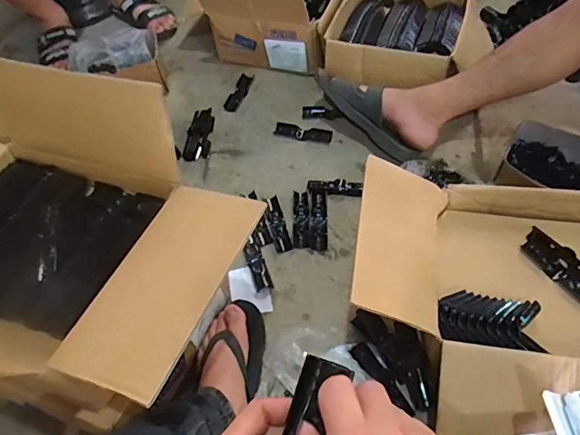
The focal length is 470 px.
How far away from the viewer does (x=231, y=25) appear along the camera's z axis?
3.899ft

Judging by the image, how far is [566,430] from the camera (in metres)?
0.48

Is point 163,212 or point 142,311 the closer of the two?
point 142,311

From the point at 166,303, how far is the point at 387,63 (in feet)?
2.41

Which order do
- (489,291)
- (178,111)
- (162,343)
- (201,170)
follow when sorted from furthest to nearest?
(178,111), (201,170), (489,291), (162,343)

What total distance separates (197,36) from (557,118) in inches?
36.84

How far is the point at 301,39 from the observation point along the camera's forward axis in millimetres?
1106

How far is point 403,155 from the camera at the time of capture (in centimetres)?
97.1

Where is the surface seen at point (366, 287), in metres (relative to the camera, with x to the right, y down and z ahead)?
(0.100, 0.091, 0.612)

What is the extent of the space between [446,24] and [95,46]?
33.28 inches

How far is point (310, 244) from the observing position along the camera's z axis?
0.89m

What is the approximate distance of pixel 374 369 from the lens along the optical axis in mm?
724

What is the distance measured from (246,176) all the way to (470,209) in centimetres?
46.7

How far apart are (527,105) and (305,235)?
61.9 cm

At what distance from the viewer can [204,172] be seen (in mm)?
1030

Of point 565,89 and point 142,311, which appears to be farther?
point 565,89

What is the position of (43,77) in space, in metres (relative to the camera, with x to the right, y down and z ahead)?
(-0.338, -0.193, 0.672)

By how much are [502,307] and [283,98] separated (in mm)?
710

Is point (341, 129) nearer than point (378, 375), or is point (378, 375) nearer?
point (378, 375)

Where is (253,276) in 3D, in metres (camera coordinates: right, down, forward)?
(-0.065, 0.107, 0.859)

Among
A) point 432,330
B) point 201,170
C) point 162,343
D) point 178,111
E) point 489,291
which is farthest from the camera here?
point 178,111

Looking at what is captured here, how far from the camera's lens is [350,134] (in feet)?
3.39

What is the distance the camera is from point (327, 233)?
35.36 inches
